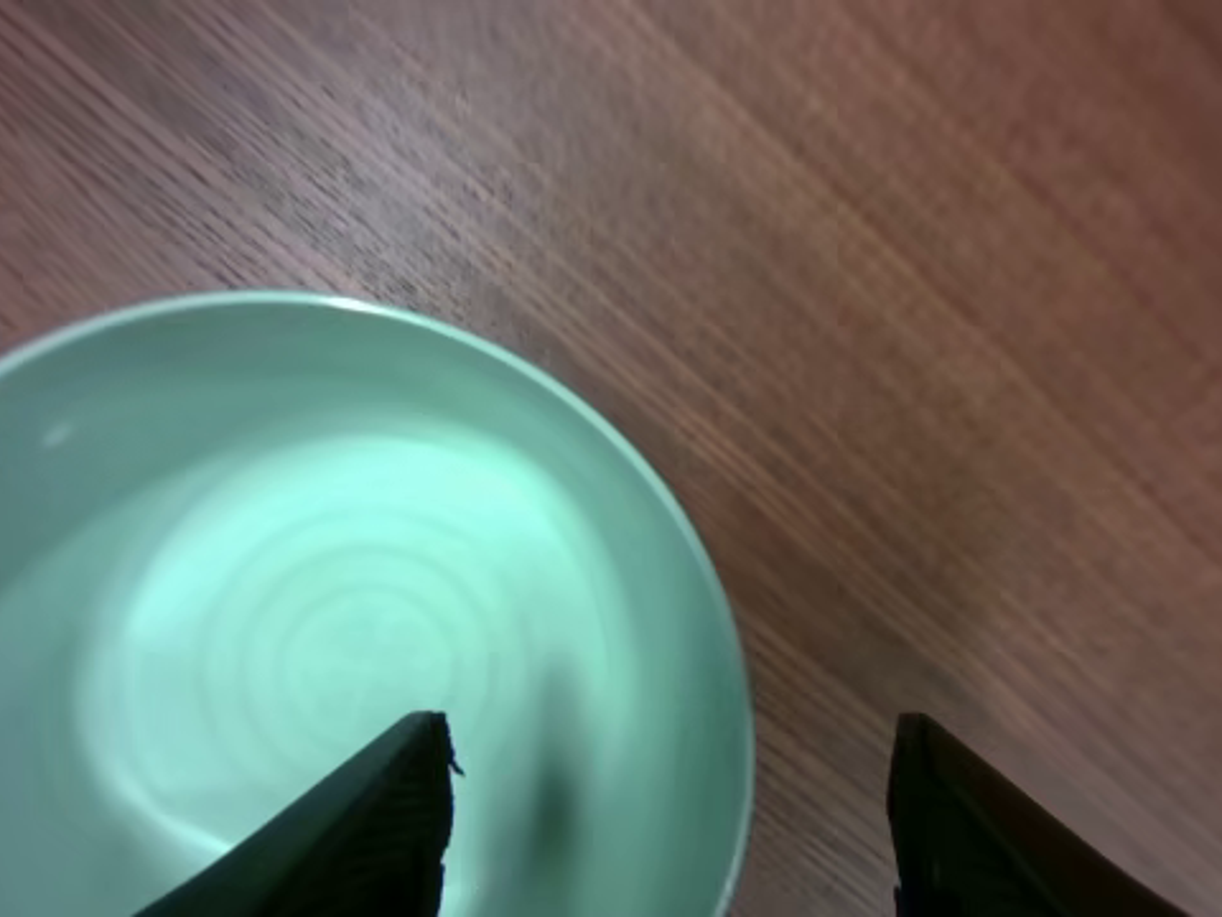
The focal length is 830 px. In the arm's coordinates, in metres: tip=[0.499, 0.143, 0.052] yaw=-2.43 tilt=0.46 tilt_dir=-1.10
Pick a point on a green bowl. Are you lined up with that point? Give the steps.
Green bowl: pixel (258, 523)
Spot straight below the gripper: (642, 664)
Error right in the image ≈ -0.068 m
Error up in the image ≈ 0.022 m
Image right, in the arm's axes = (cos(yaw), sin(yaw)) = (cos(-2.43), sin(-2.43)) = (-0.757, -0.653)
Image up, in the arm's axes = (-sin(yaw), cos(yaw)) = (0.653, -0.757)
Move = error right × image right + error up × image up = -0.068 × (-0.757, -0.653) + 0.022 × (0.653, -0.757) = (0.066, 0.028) m
Target = tip + move = (0.499, 0.143) + (0.066, 0.028) = (0.565, 0.171) m
Length of the move = √(0.066² + 0.028²) = 0.072 m
Lined up (within 0.02 m)? 0.072 ≥ 0.02, so no
